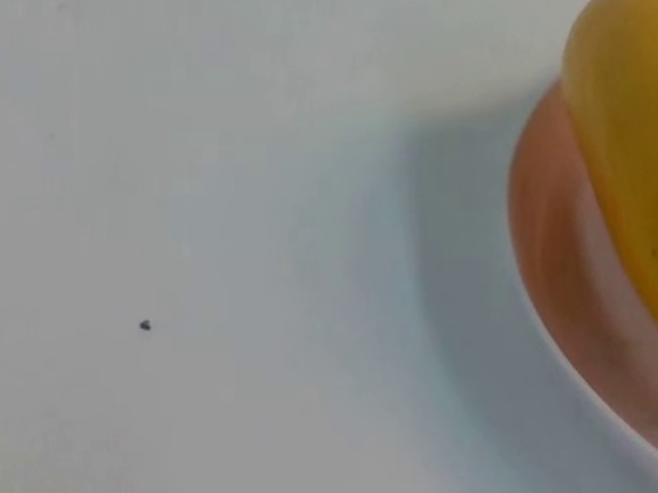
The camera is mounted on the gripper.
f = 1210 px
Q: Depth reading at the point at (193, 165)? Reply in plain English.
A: 12.7 inches.
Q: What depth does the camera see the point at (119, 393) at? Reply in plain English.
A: The point at (119, 393) sits about 10.6 inches away.
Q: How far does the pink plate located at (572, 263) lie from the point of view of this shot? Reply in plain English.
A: Roughly 11.2 inches.
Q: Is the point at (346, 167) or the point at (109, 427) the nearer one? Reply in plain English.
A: The point at (109, 427).
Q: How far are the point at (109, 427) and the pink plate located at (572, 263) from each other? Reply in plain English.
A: That's roughly 4.4 inches.
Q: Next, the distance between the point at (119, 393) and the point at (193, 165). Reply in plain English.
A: I get 3.0 inches.
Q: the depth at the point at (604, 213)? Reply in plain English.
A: The depth is 10.0 inches.
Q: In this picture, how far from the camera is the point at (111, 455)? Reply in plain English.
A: I'd say 10.1 inches.
